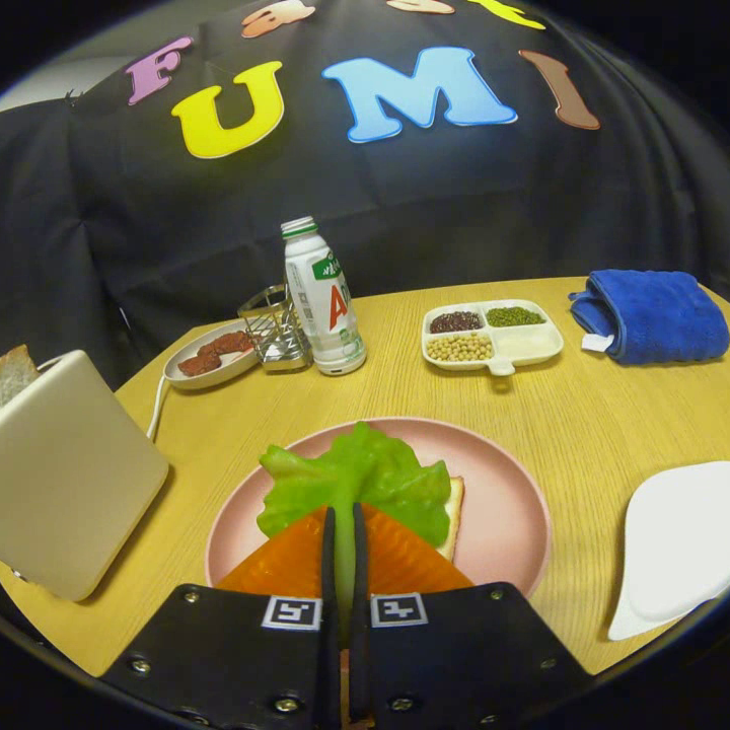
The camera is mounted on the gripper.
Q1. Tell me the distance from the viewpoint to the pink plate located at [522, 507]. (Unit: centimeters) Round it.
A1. Roughly 16 centimeters from the viewpoint.

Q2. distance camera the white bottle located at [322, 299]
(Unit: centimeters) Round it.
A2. It's roughly 35 centimeters from the lens.

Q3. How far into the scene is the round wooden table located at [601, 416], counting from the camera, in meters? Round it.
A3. I'd estimate 0.22 meters.

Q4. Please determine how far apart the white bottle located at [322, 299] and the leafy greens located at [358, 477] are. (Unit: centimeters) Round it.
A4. Just about 24 centimeters.

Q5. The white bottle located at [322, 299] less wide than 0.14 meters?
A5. yep

